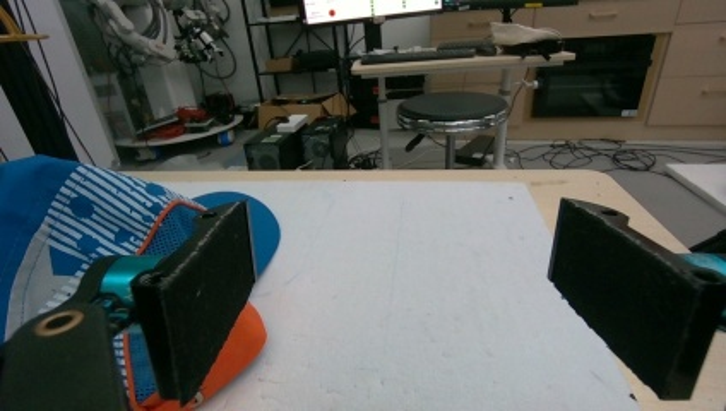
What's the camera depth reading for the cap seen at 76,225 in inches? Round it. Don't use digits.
seven inches
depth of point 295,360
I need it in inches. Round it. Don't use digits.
eight inches
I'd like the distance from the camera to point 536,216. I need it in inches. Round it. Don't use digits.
thirteen inches
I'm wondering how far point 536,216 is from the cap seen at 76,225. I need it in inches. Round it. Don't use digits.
thirteen inches
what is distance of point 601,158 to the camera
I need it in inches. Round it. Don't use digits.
eighty-three inches
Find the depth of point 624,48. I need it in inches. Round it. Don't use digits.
eighty-four inches
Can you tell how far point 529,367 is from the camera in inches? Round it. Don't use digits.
eight inches
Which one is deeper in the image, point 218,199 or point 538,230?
point 218,199
